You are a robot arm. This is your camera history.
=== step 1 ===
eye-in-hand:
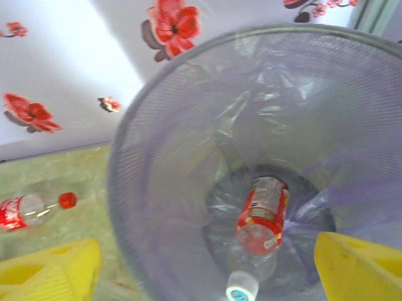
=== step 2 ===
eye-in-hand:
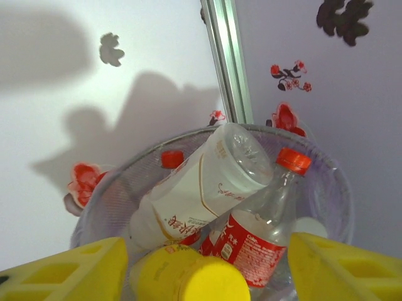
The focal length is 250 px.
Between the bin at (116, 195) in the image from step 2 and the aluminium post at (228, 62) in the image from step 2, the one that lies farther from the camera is the aluminium post.
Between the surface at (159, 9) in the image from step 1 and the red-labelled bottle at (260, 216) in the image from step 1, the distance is 30.5 cm.
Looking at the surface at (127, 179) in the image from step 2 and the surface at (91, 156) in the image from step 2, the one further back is the surface at (91, 156) in the image from step 2.
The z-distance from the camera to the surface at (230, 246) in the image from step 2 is 23.7 cm.
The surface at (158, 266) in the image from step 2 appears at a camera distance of 19.5 cm.
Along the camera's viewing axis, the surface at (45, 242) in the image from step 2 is 38.6 cm out.
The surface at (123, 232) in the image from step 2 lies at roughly 27.3 cm from the camera.
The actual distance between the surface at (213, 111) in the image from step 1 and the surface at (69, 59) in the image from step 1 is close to 25.4 cm.
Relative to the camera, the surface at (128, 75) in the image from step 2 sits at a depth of 35.1 cm.
